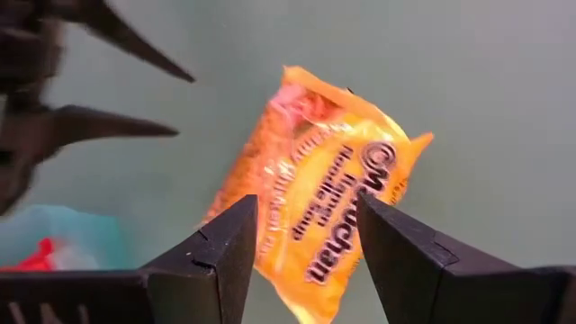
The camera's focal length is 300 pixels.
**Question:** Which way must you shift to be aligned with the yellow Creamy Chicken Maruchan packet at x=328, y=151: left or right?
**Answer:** right

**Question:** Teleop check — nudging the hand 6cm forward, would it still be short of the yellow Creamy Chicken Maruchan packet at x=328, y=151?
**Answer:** yes

